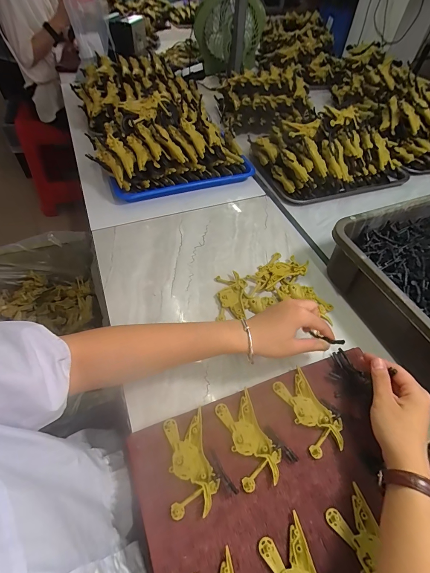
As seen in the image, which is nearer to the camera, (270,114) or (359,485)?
(359,485)

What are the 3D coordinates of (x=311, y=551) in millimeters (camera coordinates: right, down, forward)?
(98, 268, 293)

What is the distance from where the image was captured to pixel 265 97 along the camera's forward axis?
31.12 inches

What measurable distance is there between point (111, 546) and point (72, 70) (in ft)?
4.453

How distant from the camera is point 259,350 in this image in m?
0.354

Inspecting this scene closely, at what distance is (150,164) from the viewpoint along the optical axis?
0.591 metres

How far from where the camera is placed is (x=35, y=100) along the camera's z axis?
130.1cm

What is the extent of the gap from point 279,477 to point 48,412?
250 mm

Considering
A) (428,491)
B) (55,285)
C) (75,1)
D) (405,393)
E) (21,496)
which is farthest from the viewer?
(75,1)

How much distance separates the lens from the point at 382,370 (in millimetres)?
345

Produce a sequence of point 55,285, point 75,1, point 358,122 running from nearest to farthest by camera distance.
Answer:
point 358,122 → point 55,285 → point 75,1

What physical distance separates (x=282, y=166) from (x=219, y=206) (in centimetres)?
16.3

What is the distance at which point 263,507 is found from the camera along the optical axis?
309 mm

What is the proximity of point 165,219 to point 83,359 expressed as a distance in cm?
37.0

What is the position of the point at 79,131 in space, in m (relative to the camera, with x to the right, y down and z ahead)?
(-0.375, -0.429, 0.798)

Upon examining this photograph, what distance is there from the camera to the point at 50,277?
0.768 meters

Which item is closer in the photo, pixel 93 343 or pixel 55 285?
pixel 93 343

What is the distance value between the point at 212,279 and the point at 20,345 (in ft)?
1.037

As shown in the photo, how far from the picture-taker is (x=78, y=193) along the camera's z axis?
154.9cm

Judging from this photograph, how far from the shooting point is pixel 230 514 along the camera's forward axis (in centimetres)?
30.4

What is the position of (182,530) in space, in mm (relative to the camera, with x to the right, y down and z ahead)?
(-33, 249, 295)

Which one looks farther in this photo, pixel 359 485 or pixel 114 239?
pixel 114 239

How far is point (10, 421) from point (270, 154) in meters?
0.668
